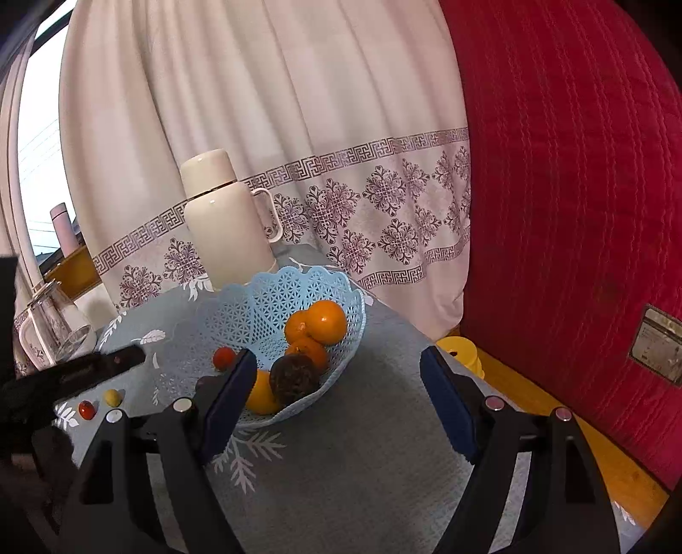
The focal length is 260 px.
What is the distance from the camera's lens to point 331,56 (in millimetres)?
521

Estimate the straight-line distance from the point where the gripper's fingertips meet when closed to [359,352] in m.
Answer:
0.115

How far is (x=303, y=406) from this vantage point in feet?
0.500

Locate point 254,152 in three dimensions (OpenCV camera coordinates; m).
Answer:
(-0.207, -0.317, 0.569)

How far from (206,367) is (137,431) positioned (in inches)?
8.48

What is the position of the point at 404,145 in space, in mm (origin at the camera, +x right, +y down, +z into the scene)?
(200, -411, 704)

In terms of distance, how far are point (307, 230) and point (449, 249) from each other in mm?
513

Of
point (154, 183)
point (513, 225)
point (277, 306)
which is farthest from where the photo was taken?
point (513, 225)

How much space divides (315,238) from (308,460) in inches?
22.46

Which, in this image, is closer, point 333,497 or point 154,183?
point 333,497

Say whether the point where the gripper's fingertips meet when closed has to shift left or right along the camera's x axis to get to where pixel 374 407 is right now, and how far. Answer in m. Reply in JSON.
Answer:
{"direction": "right", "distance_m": 0.025}

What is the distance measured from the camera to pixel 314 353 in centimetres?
21.4

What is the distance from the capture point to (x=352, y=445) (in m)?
0.153

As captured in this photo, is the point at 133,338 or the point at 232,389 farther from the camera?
the point at 133,338

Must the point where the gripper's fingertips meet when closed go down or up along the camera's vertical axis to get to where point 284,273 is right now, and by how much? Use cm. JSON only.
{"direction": "up", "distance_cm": 4.6}

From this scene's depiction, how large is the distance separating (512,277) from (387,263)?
1.562 ft

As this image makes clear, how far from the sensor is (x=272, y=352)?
0.268 meters

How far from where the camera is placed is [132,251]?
20.25 inches

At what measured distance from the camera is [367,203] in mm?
735

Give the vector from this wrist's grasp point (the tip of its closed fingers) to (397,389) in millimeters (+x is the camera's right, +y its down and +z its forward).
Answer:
(44, 47, 58)

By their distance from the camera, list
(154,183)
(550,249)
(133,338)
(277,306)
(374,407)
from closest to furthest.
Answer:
1. (374,407)
2. (277,306)
3. (133,338)
4. (154,183)
5. (550,249)

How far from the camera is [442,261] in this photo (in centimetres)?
88.8

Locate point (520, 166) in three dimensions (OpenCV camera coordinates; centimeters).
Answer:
(58.9, -37.4, 64.2)

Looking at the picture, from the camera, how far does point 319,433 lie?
0.558 feet

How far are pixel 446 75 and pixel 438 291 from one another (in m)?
0.832

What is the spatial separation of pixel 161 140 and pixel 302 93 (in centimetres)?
37.6

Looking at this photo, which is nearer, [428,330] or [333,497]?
[333,497]
